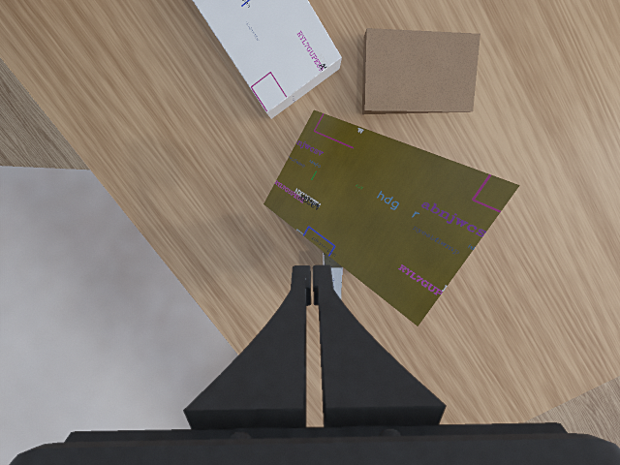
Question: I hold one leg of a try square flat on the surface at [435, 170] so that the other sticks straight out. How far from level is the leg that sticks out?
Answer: 51 degrees

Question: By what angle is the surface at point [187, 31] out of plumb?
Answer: 90 degrees

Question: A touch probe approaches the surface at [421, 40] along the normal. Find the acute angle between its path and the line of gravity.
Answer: 8 degrees

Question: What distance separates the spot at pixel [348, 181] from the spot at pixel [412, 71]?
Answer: 0.140m

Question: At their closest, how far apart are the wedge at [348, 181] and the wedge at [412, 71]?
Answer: 0.022m

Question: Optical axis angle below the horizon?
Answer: 79 degrees

